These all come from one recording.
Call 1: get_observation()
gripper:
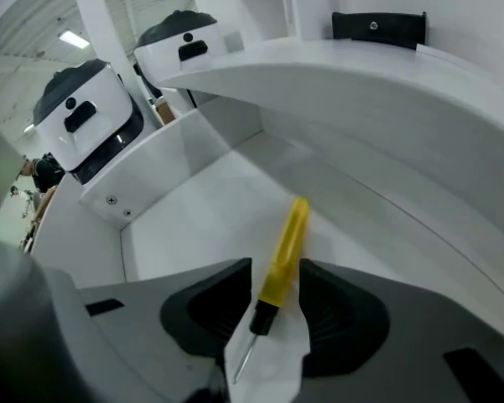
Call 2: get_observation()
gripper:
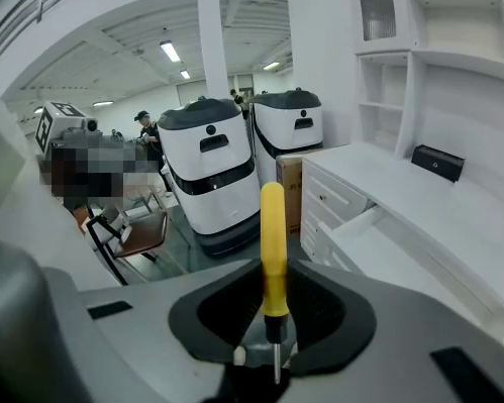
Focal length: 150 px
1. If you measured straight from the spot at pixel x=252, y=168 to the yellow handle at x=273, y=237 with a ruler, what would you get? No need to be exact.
95 cm
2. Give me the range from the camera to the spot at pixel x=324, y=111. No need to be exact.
111 cm
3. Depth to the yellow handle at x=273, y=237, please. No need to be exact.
11 cm
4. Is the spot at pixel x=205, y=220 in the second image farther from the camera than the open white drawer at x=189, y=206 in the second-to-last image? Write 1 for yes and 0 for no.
1
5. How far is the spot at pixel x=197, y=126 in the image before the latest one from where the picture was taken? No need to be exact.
18 cm
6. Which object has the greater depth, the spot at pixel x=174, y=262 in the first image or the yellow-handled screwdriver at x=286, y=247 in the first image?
the spot at pixel x=174, y=262 in the first image
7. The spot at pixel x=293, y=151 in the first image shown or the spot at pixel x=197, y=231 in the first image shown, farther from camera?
the spot at pixel x=293, y=151 in the first image shown
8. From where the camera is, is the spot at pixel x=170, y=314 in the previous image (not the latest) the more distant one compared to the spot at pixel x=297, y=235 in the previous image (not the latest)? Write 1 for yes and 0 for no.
0
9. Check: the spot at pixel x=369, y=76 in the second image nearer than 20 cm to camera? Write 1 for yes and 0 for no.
0
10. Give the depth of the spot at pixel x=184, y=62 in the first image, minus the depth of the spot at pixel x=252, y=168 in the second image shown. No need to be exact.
-44 cm
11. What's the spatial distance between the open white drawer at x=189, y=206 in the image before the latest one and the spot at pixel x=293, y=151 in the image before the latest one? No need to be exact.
15 cm
